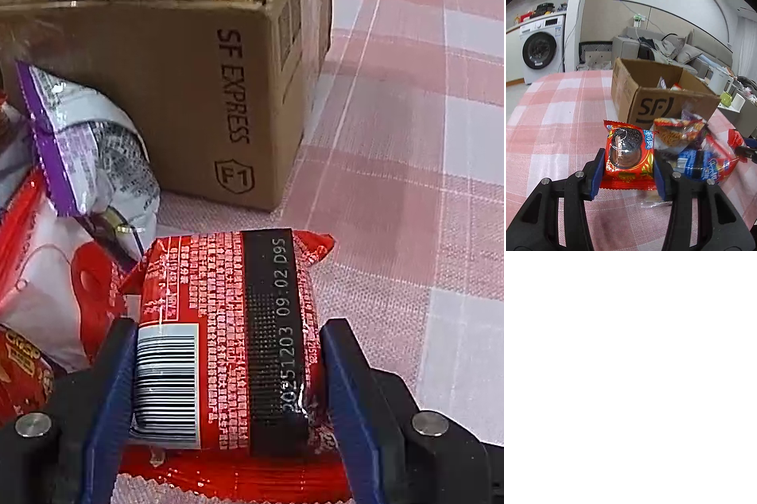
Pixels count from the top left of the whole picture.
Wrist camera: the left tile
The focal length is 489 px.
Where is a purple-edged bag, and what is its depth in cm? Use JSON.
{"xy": [88, 150], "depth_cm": 20.2}
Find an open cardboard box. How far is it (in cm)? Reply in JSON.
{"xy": [176, 62], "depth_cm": 20.6}
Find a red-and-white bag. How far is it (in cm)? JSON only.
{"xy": [48, 301], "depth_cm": 16.6}
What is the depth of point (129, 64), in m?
0.216
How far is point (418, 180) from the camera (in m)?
0.270
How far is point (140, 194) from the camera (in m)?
0.241
